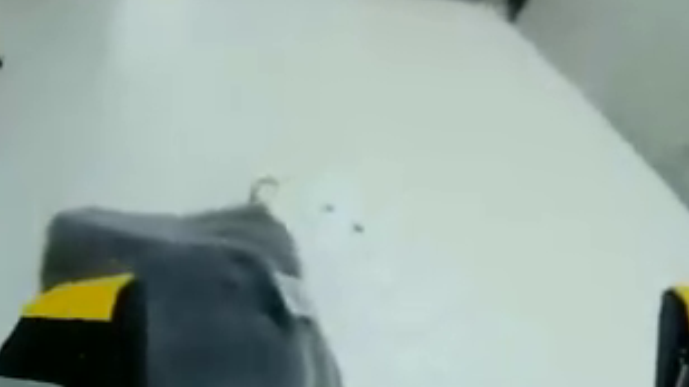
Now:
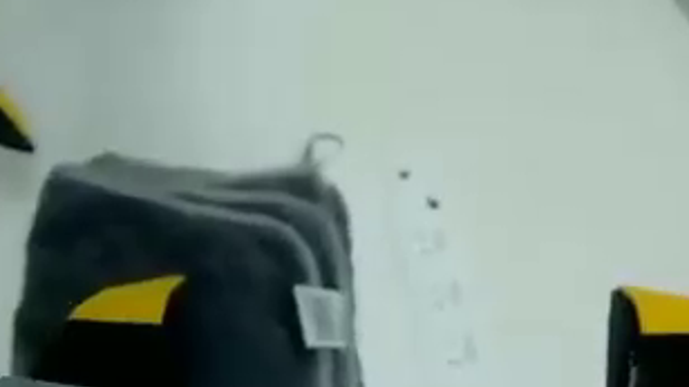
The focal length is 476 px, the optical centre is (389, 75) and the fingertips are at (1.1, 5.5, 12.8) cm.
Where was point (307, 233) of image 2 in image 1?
[270, 249]
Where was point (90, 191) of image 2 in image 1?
[89, 227]
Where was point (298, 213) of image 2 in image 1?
[259, 234]
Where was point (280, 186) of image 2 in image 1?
[239, 218]
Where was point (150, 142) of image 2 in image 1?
[113, 195]
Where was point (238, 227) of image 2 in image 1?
[212, 247]
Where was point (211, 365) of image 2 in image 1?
[202, 357]
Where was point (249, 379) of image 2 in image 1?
[237, 367]
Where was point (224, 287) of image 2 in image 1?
[207, 290]
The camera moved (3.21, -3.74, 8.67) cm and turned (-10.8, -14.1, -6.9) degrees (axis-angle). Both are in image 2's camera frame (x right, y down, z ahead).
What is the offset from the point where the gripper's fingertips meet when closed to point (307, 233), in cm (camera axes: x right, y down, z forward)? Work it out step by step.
Same point in image 1: (270, 249)
Lens distortion: noticeable, but triangulation still works here
With the camera's turn undone = (270, 249) rotated by (10.8, 14.1, 6.9) degrees = (379, 141)
Shift in y = 141 − 233 = -92 px
Pixels from centre = 141 − 75 = 66 px
Depth = (focal length × move down − pixels from centre × move ahead) / shift = (476 × (-3.74) − 66 × 8.67) / (-92) = (-1780.24 − 572.22) / (-92) = -2352.46 / (-92) = 25.6 cm
Right of the camera ≈ -4.6 cm
Down from the camera ≈ 9.0 cm
Offset = (right, down, depth) − fingertips = (-4.6, 9.0, 25.6) − (1.1, 5.5, 12.8) = (-5.7, 3.5, 12.8) cm
Would closing now pinch that exact spot? no
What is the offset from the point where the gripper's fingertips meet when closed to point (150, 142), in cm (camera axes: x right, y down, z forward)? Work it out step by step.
Same point in image 1: (113, 195)
Lens distortion: too large to triangulate
Estimated depth ≈ 32.0 cm
Right of the camera ≈ -17.8 cm
Down from the camera ≈ 5.0 cm
Offset = (right, down, depth) − fingertips = (-17.8, 5.0, 32.0) − (1.1, 5.5, 12.8) = (-18.9, -0.5, 19.2) cm
Would closing now pinch that exact spot? no
